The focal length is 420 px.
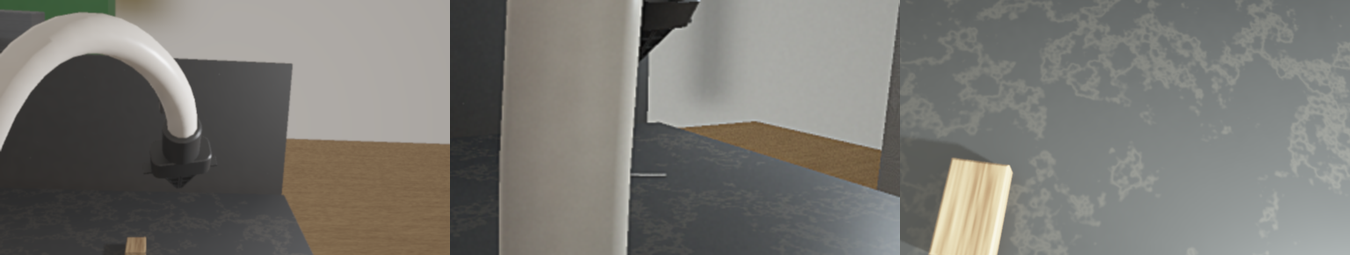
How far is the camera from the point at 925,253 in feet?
0.946

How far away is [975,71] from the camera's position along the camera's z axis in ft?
1.115

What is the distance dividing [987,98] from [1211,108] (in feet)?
0.607

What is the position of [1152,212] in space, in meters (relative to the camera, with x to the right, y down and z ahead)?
(0.021, 0.065, 0.322)

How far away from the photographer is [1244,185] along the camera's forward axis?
34.0 cm

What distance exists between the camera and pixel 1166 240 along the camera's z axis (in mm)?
316

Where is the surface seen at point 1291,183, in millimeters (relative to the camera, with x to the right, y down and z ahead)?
(137, 46, 347)

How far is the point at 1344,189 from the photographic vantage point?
352mm

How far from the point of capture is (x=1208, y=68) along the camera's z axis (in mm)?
373

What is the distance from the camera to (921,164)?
0.309 metres

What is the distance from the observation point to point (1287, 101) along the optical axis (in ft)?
1.224

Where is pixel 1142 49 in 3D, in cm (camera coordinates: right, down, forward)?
(1.5, -6.8, 37.0)

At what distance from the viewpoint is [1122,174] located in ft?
1.078
